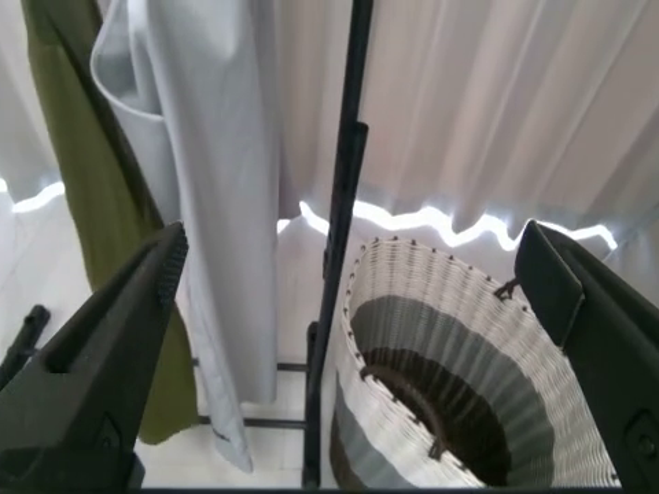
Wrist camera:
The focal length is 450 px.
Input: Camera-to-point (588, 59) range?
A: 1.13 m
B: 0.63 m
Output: A: 1.13 m
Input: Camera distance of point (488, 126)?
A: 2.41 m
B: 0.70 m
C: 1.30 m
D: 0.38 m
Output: C: 1.30 m
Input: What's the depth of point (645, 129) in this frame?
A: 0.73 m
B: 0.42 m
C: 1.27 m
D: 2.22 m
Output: C: 1.27 m
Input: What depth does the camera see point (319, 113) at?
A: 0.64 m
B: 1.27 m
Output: B: 1.27 m
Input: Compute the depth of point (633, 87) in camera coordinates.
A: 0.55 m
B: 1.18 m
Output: B: 1.18 m
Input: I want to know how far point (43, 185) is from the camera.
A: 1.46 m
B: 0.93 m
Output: A: 1.46 m
